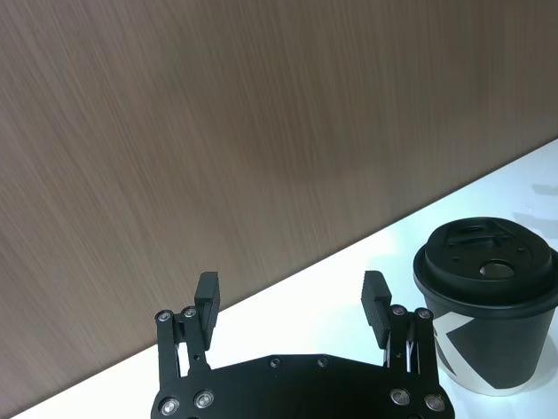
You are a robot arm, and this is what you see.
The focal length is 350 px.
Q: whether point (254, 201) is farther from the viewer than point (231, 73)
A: yes
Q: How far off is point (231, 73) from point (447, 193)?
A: 37.4 cm
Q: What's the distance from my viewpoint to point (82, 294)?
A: The camera is 34.6 cm from point (82, 294).
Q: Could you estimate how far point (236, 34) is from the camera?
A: Close to 33.5 cm.
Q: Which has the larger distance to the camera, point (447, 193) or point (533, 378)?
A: Point (447, 193) is the farther one.
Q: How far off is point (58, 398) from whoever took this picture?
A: I'd estimate 36.3 cm.
